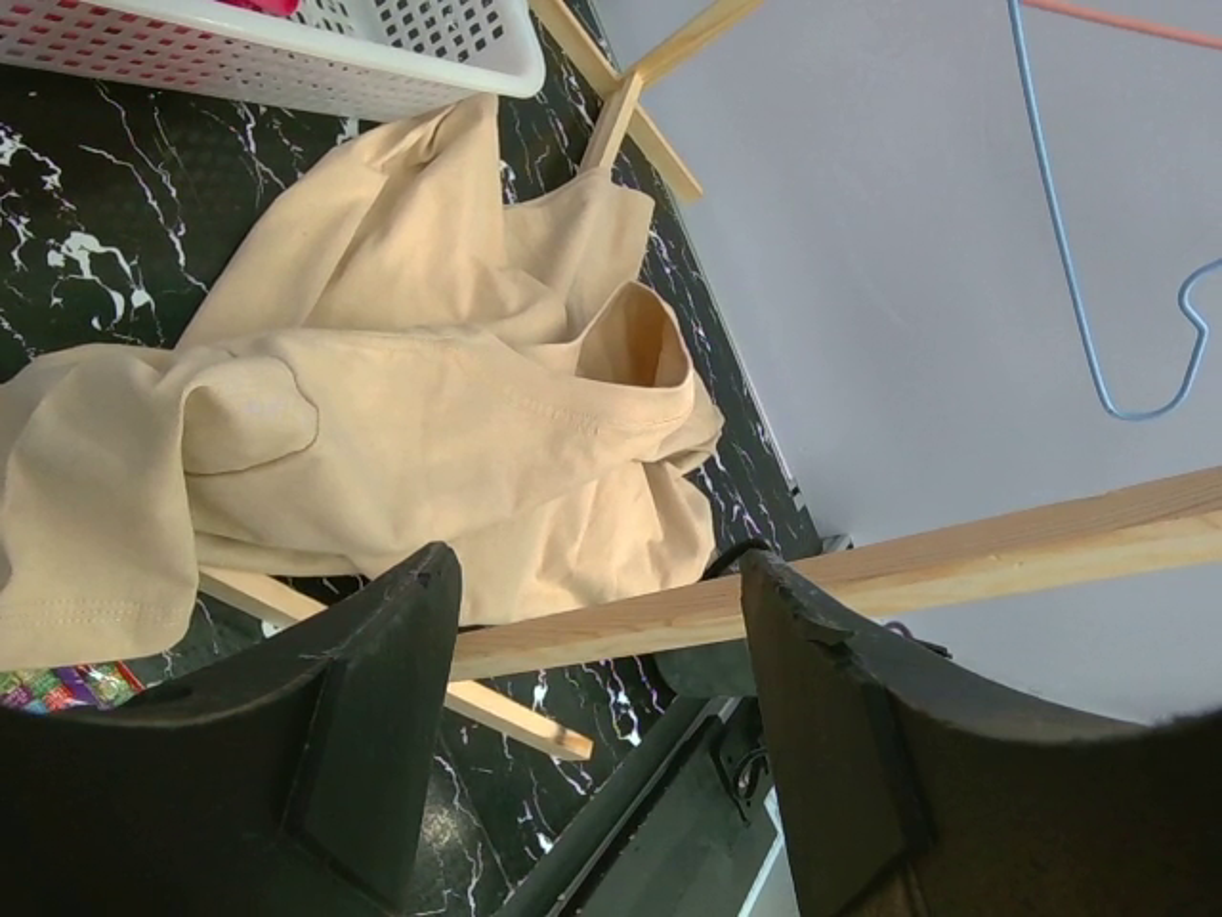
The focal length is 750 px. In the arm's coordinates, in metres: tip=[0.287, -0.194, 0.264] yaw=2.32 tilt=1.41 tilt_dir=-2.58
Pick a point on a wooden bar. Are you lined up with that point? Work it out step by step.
Wooden bar: at (1152, 526)
Going straight down, the gripper lands at: (141, 692)
Gap right in the image ≈ 0.101 m
Gap up in the image ≈ 0.016 m
Image right, in the arm's axes = (cos(yaw), sin(yaw)) = (cos(2.32), sin(2.32)) = (-0.681, 0.732)
Image up, in the arm's axes = (-sin(yaw), cos(yaw)) = (-0.732, -0.681)
Move = gap right × image right + gap up × image up = 0.101 × (-0.681, 0.732) + 0.016 × (-0.732, -0.681) = (-0.080, 0.063) m
New position = tip + move = (0.287, -0.194) + (-0.080, 0.063) = (0.207, -0.131) m
Length of the move = √((-0.080)² + 0.063²) = 0.102 m
Lined up (within 0.02 m)? 0.102 ≥ 0.02, so no
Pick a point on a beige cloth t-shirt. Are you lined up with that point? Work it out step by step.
Beige cloth t-shirt: at (417, 362)
Going straight down, the gripper lands at: (141, 692)
Gap right in the image ≈ 0.059 m
Gap up in the image ≈ 0.159 m
Image right, in the arm's axes = (cos(yaw), sin(yaw)) = (cos(2.32), sin(2.32)) = (-0.681, 0.732)
Image up, in the arm's axes = (-sin(yaw), cos(yaw)) = (-0.732, -0.681)
Move = gap right × image right + gap up × image up = 0.059 × (-0.681, 0.732) + 0.159 × (-0.732, -0.681) = (-0.157, -0.065) m
New position = tip + move = (0.287, -0.194) + (-0.157, -0.065) = (0.130, -0.259) m
Length of the move = √((-0.157)² + (-0.065)²) = 0.170 m
Lined up (within 0.02 m)? 0.170 ≥ 0.02, so no
